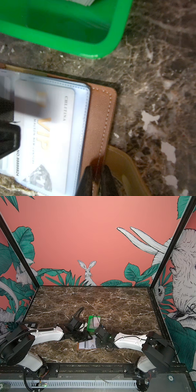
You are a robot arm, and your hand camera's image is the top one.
the white VIP credit card at (54, 140) left/right of gripper ... Left
the white VIP credit card at (54, 140) forward distance from tips along the tool axis ... 1.3 cm
